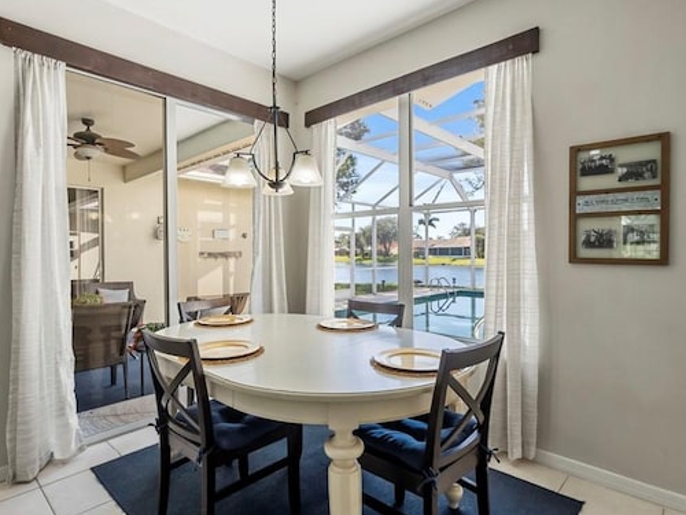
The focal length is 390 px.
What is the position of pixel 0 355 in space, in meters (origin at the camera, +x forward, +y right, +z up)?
(2.17, -1.95, -0.55)

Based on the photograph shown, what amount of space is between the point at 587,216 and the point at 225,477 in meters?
2.50

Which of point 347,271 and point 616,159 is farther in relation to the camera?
point 347,271

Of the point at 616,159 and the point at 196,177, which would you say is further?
the point at 196,177

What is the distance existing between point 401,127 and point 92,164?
234 cm

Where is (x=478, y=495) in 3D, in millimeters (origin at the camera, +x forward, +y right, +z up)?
(1711, 569, -1003)

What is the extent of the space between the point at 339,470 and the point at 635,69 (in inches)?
94.8

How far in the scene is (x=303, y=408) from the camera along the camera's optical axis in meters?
1.42

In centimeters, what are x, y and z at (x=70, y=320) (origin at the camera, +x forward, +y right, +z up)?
(240, -171, -39)

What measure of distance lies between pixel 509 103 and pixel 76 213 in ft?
9.56

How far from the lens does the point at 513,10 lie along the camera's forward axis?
244 cm

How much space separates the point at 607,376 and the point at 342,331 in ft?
4.78

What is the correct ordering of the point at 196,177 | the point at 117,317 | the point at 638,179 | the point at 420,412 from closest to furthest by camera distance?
the point at 420,412 < the point at 638,179 < the point at 117,317 < the point at 196,177

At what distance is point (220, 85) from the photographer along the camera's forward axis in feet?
10.6

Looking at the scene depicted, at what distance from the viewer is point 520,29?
2.42m

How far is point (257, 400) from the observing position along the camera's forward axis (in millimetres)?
1481

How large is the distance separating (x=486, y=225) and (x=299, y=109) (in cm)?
230

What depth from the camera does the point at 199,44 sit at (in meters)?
3.07

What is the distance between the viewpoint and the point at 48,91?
2.25 metres

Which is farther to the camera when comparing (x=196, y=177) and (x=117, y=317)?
(x=196, y=177)

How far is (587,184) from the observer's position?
2209mm

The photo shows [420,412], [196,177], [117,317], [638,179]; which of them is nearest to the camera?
[420,412]

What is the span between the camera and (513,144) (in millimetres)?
2393
